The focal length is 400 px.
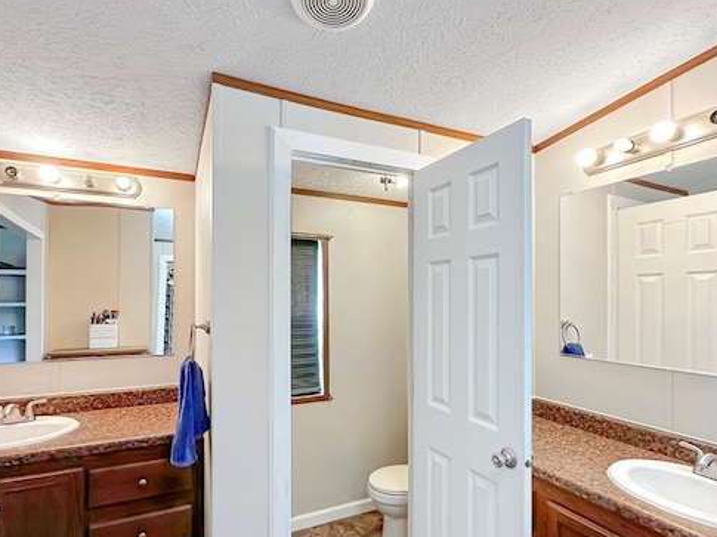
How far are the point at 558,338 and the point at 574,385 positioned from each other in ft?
0.81

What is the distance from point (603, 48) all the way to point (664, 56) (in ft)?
0.95

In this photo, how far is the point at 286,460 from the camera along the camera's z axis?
149 cm

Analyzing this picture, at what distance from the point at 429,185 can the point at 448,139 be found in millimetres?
376

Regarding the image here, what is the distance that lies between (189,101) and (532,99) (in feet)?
4.78

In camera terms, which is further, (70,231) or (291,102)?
(70,231)

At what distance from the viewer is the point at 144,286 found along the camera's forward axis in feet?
7.59

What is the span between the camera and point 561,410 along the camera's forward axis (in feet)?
6.71

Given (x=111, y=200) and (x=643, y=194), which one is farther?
(x=111, y=200)

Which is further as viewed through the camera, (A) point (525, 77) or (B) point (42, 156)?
(B) point (42, 156)

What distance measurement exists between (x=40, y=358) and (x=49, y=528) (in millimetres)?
910

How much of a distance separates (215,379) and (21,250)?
4.98 feet

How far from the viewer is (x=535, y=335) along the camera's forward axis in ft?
7.38

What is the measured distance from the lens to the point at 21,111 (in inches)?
66.5

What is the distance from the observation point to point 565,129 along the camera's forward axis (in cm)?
212

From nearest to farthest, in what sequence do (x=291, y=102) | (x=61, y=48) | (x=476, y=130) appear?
1. (x=61, y=48)
2. (x=291, y=102)
3. (x=476, y=130)

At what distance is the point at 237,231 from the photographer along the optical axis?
1.48 meters

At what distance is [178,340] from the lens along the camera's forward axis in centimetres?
237

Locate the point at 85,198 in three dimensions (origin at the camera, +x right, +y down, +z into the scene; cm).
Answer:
(-154, -38, 223)

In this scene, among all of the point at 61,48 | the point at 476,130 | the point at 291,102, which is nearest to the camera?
the point at 61,48

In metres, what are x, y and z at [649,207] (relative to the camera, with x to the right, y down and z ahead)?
(1.22, -0.25, 1.74)

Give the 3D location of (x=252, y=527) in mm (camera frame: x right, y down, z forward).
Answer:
(-397, 962, 1425)

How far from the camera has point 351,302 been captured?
286 centimetres
